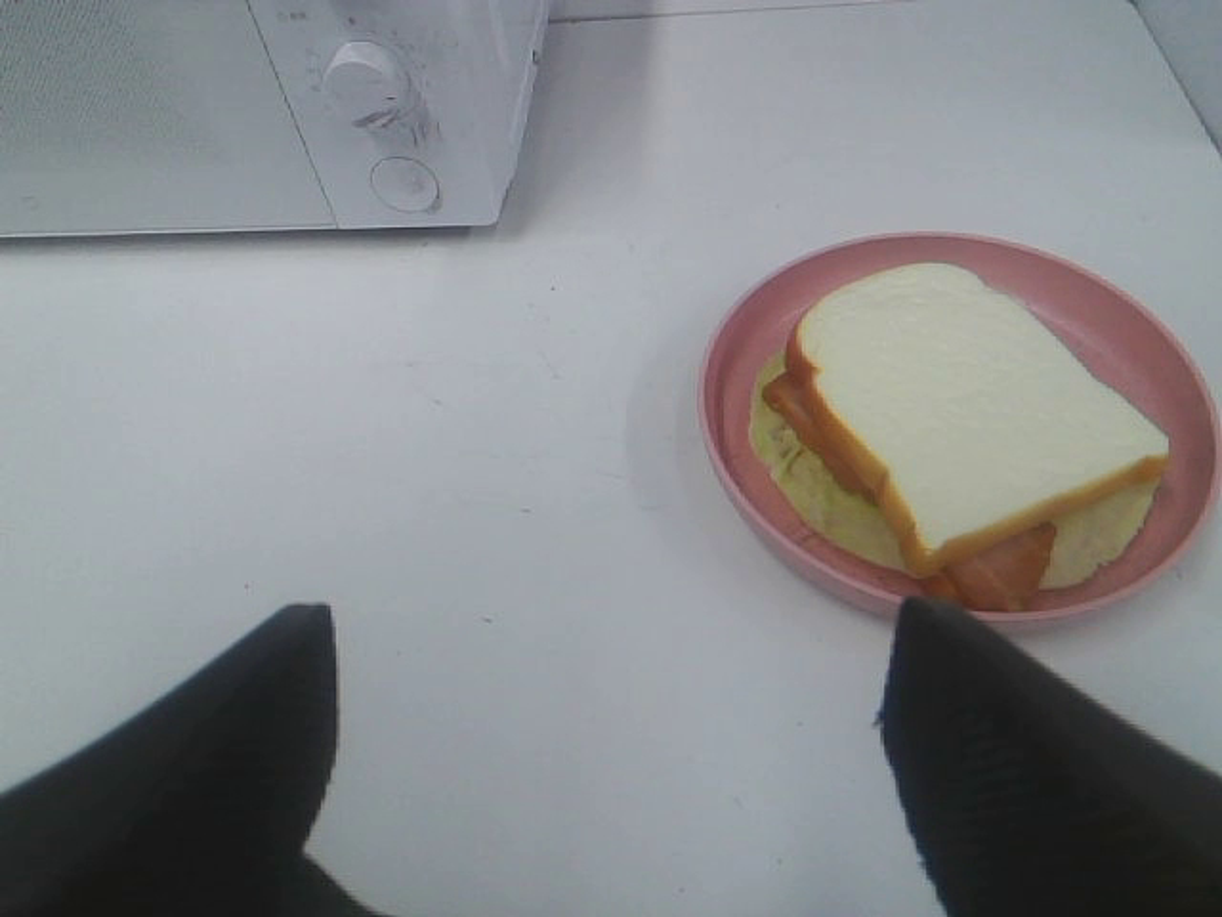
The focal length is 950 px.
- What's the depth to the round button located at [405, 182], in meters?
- I'd estimate 0.509 meters.
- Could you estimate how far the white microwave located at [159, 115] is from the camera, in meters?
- Roughly 0.486 meters.
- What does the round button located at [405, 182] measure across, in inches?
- Around 1.4 inches, I'd say.
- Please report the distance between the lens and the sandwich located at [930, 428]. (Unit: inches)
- It's roughly 14.6 inches from the lens.
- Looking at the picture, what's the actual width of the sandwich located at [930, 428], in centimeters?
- 15.0 centimeters wide.
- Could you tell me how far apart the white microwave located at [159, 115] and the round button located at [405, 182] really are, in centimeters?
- approx 12.4 centimeters
